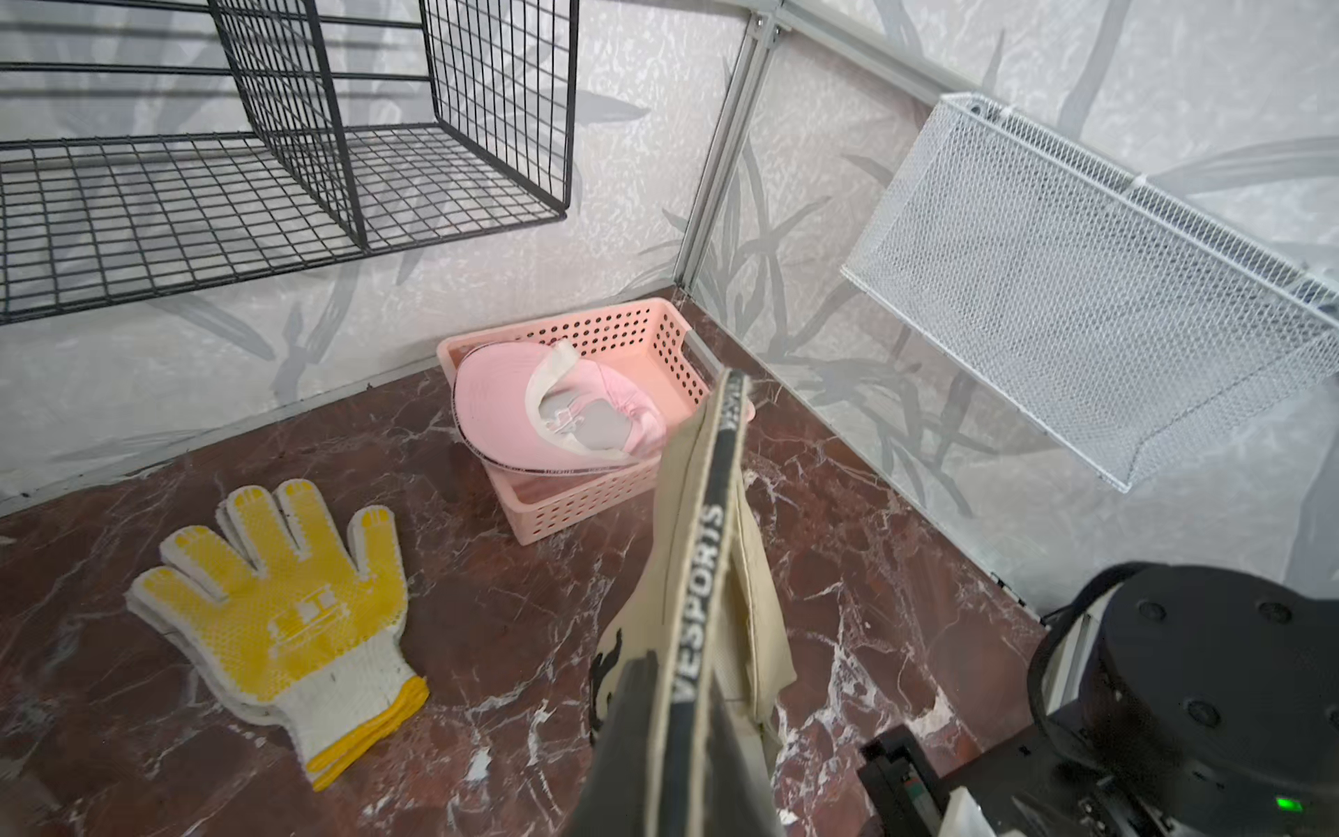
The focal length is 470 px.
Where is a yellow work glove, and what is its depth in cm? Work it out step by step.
Location: (286, 623)
Endpoints: (217, 516), (411, 714)
Size in pixels = √((411 - 217)² + (714 - 516)²) = 277 px
Actual size ≈ 23.0 cm
Depth = focal length × actual size / size in pixels = 470 × 23.0 / 277 = 39.0 cm
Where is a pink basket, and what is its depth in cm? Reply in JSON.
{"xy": [634, 333], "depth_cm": 64.5}
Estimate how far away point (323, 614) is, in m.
0.369
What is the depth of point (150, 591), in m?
0.348
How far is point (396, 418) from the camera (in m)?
0.508
